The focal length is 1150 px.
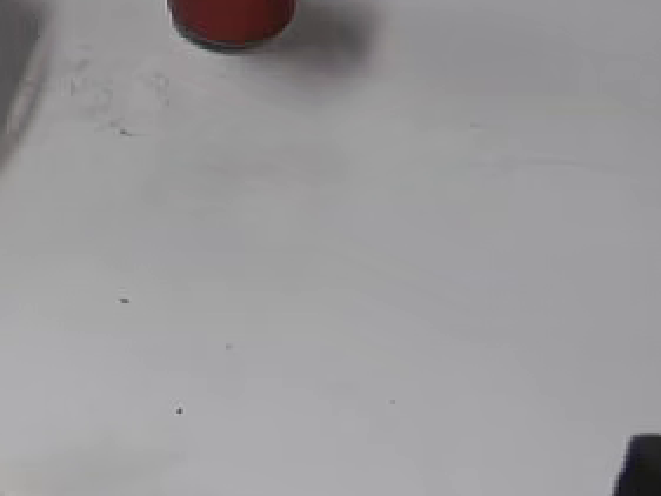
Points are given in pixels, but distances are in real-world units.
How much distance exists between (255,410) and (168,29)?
0.643 feet

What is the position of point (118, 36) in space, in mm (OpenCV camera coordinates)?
(-89, -89, 489)

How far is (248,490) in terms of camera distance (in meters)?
0.352

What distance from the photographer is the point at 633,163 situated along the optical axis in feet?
1.512

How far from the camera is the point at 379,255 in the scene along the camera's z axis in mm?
419

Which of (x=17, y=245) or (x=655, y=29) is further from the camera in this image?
(x=655, y=29)

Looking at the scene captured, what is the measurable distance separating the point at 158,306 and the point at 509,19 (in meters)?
0.219

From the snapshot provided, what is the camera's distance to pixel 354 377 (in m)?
0.383

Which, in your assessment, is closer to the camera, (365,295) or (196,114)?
(365,295)

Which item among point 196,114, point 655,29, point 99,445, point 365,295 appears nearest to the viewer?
point 99,445

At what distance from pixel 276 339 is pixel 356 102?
0.126m

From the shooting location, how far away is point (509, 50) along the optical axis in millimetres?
502

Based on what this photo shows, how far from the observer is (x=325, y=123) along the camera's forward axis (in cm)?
46.3

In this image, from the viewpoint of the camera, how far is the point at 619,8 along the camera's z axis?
526 millimetres

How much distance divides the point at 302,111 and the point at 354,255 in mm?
77

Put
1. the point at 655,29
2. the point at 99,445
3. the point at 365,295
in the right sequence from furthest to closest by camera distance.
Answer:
the point at 655,29 > the point at 365,295 > the point at 99,445

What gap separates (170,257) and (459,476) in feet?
0.426

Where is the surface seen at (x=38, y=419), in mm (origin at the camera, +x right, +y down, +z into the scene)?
(-92, 54, 363)

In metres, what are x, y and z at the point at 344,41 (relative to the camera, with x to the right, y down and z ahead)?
(0.006, -0.088, 0.497)

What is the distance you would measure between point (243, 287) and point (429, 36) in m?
0.163

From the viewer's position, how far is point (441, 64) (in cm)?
49.3

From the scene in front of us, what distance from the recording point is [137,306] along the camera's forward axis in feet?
1.297

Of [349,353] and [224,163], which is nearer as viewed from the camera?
[349,353]
